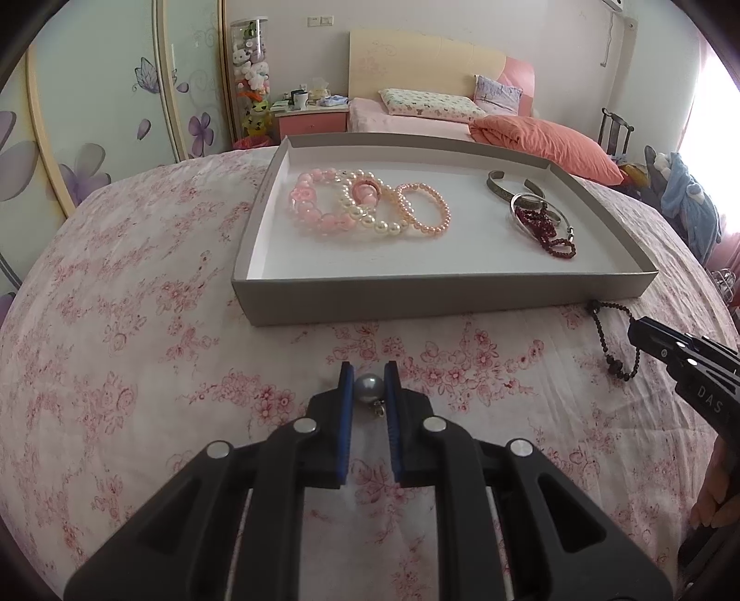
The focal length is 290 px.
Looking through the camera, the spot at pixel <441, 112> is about 1381 millimetres away.
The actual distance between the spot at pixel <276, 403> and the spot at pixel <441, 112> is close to 1791 millimetres.
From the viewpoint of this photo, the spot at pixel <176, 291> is 155 millimetres away.
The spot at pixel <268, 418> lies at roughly 113 millimetres from the camera.
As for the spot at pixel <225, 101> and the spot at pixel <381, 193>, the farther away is the spot at pixel <225, 101>.
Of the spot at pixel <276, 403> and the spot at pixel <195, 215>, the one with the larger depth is the spot at pixel <195, 215>.
